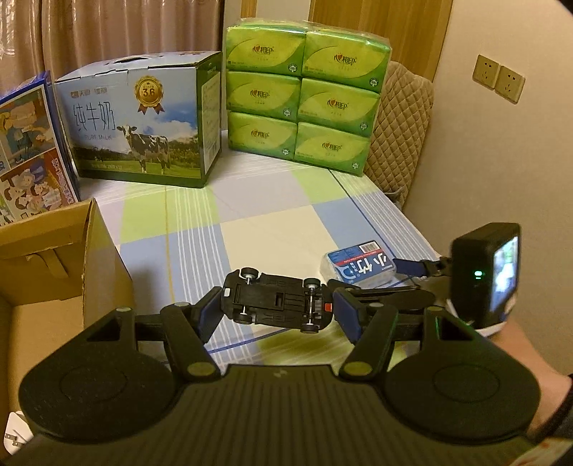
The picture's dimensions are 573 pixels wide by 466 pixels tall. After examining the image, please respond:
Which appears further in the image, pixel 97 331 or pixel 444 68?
pixel 444 68

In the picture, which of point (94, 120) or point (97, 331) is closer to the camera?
point (97, 331)

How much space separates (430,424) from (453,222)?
0.948m

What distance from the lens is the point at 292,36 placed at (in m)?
0.337

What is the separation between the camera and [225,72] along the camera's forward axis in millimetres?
415

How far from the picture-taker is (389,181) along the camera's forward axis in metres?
0.797

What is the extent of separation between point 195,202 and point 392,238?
0.307 m

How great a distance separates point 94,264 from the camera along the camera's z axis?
0.544ft

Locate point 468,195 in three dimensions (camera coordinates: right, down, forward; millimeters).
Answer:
(614, -104, 709)

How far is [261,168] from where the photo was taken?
476 mm

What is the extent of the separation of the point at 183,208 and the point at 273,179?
15.9 cm

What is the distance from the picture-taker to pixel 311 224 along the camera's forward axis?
388 mm

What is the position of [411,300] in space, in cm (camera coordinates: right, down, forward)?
(10.8, 6.0, 19.6)

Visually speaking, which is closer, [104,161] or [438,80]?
[104,161]

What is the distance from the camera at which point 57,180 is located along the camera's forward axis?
30.2 centimetres

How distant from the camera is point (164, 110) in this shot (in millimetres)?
320

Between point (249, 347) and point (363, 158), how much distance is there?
1.212ft

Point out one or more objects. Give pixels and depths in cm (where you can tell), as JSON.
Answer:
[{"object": "blue picture box", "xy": [29, 147]}, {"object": "small black toy car", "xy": [276, 303], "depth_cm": 14.2}, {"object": "milk carton box", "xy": [143, 118], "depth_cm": 32.9}, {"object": "checked tablecloth", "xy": [272, 229], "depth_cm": 37.2}, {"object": "open cardboard box", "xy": [54, 258], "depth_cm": 20.1}]
